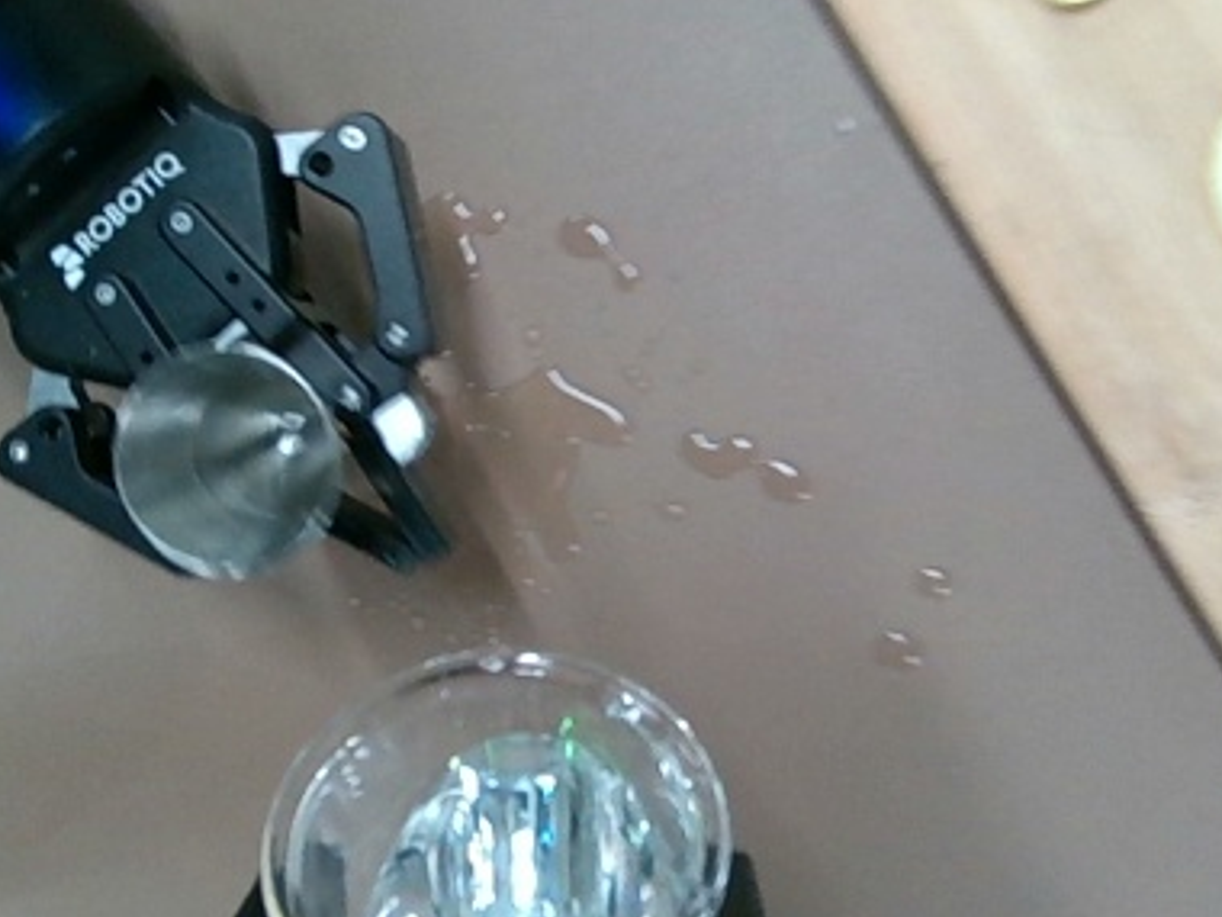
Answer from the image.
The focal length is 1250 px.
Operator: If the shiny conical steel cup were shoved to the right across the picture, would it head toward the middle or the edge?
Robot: the middle
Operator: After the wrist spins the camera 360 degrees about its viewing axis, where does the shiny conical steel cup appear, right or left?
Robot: left
